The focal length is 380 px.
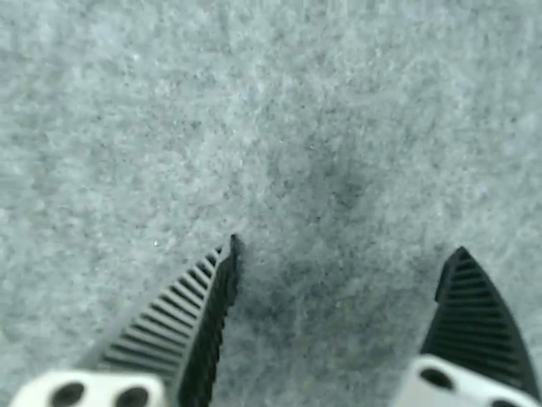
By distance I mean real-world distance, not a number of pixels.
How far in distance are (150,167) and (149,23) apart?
1.58 inches

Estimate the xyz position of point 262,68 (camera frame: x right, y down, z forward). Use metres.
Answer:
(0.000, -0.040, 0.117)

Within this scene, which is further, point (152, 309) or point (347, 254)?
point (347, 254)

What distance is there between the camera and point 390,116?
0.130 meters

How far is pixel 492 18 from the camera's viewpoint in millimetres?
131

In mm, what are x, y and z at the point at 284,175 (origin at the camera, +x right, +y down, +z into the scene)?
(7, -8, 126)

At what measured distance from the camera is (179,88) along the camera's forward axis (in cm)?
11.3

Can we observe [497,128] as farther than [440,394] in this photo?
Yes

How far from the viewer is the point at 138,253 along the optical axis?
4.72 inches

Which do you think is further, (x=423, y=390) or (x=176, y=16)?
(x=176, y=16)

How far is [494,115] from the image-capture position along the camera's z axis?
5.49 inches

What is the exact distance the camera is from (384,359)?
5.97 inches

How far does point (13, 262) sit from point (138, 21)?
78mm

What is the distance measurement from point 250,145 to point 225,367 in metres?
0.078

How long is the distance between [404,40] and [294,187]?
59 millimetres

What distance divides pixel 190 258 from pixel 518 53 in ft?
0.440

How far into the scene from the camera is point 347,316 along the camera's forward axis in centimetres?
14.3

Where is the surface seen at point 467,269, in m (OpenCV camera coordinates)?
(0.058, 0.020, 0.110)

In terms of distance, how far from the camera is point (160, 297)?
0.098 metres

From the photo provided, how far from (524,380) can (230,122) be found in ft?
0.312

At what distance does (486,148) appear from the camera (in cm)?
14.2
